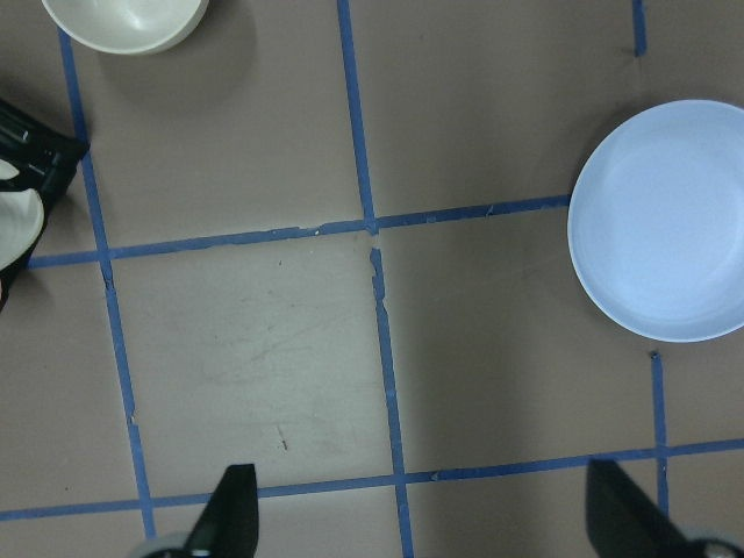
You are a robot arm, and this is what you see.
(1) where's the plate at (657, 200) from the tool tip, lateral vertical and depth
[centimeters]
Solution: The hand-frame displacement from the fingertips to the plate at (657, 200) is 22.7 centimetres to the right, 9.2 centimetres up and 31.6 centimetres forward.
